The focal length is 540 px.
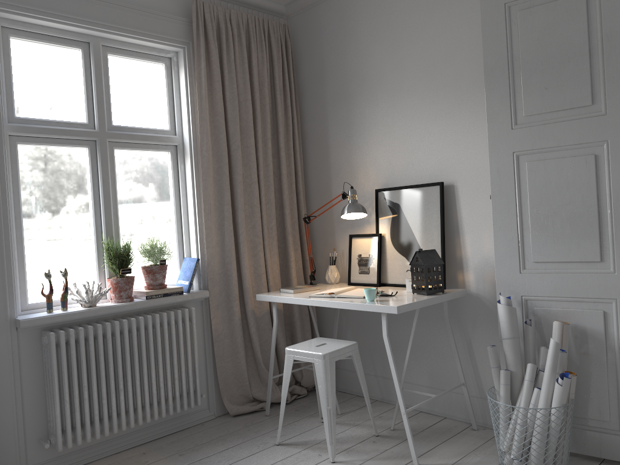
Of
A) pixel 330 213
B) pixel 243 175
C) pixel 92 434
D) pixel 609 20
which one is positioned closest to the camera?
pixel 609 20

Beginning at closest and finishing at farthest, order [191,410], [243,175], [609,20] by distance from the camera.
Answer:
1. [609,20]
2. [191,410]
3. [243,175]

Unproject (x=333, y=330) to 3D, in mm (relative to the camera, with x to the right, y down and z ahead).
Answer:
(166, 691, 3722)

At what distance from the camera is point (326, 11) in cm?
371

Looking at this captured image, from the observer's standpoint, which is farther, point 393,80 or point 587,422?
point 393,80

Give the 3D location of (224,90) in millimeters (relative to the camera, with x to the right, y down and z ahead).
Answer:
(-547, -902, 3456)

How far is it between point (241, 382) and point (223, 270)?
737 millimetres

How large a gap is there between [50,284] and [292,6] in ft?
8.16

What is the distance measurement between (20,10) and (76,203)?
40.0 inches

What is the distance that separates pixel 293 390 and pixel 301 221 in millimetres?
1171

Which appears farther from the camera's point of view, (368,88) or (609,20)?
(368,88)

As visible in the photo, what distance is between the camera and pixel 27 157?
9.33ft

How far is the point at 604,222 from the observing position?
2.45m

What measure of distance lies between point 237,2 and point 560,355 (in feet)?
9.69

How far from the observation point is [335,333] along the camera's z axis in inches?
146

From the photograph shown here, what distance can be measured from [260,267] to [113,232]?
0.96m

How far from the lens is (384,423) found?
3153 mm

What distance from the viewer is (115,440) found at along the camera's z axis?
3.00m

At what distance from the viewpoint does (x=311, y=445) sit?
2.90 m

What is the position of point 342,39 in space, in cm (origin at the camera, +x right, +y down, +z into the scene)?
(22, -129, 362)

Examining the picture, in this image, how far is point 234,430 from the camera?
3.20m

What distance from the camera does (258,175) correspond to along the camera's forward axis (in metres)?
3.63
